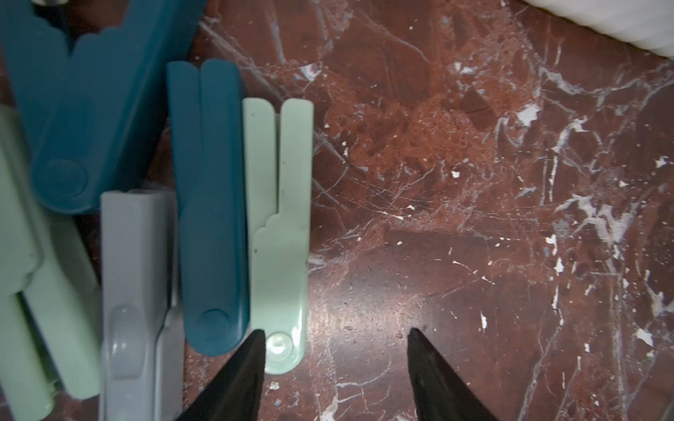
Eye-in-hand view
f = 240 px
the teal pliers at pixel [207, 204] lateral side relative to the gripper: left
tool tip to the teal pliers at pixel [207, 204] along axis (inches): 1.8
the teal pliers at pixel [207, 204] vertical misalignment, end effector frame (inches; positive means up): 1.4
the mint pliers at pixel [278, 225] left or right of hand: left
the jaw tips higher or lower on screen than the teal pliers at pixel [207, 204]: lower
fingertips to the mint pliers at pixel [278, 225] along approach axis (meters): 0.050
